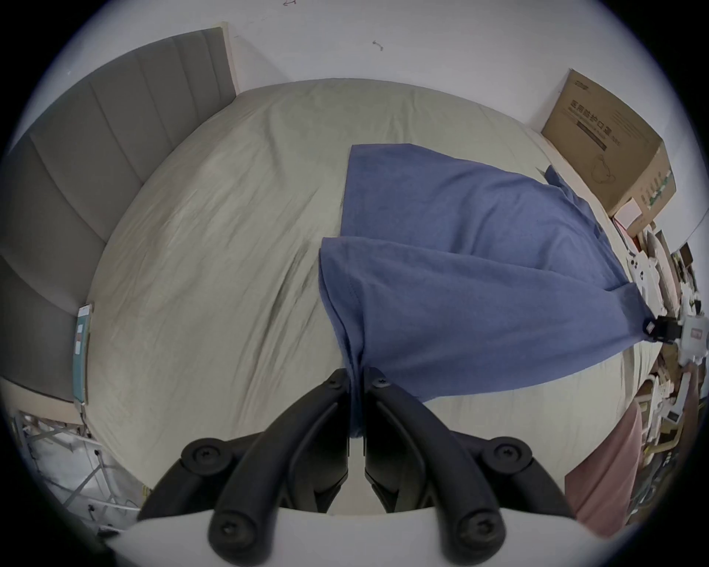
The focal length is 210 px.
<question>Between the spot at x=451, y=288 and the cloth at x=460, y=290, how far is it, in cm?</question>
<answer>About 0.9 centimeters</answer>
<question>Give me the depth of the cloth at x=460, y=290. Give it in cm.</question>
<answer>About 16.3 centimeters</answer>
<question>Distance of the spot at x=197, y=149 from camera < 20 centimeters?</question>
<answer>No</answer>
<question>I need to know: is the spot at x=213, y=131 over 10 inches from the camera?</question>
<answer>Yes</answer>
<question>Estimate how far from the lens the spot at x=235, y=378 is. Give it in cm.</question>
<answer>About 14.7 centimeters</answer>
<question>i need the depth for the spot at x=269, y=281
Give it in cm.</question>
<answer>About 18.5 centimeters</answer>
